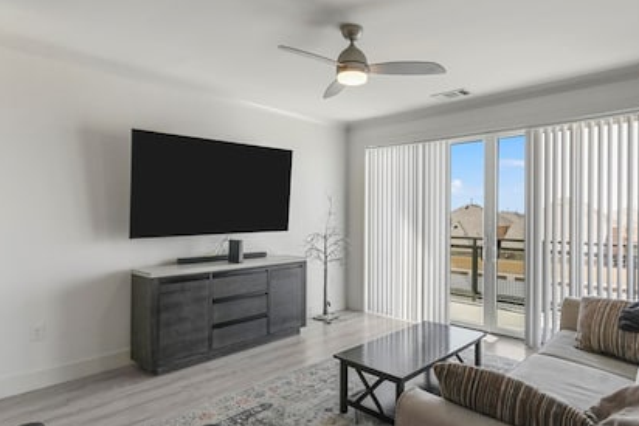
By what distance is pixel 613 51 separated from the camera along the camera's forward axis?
9.31 ft

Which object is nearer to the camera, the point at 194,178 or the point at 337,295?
the point at 194,178

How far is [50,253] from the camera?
11.1 ft

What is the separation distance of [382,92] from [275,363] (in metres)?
2.71

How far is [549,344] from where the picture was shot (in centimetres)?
261

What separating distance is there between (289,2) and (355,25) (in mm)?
449

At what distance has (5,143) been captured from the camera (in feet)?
10.5

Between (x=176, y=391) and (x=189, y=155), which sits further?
(x=189, y=155)

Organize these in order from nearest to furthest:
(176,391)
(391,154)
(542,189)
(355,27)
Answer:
(355,27), (176,391), (542,189), (391,154)

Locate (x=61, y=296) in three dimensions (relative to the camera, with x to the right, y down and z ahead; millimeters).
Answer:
(-1953, 646, 3426)

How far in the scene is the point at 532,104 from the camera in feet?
12.4

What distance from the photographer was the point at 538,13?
2348 mm

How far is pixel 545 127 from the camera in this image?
3718mm

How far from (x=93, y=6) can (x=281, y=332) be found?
3.07 m

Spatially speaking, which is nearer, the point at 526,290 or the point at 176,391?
the point at 176,391

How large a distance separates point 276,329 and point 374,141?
2.57 metres

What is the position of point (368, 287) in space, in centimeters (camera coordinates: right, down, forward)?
(67, 98, 538)

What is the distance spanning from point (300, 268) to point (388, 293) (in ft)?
4.42

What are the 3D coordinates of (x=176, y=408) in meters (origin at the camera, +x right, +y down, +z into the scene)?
(-0.92, 1.29, 2.85)

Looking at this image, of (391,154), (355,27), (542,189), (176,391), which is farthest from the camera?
(391,154)

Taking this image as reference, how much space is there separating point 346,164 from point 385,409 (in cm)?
354

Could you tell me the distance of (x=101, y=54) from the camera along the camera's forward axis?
3372 mm

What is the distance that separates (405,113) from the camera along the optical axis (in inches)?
190
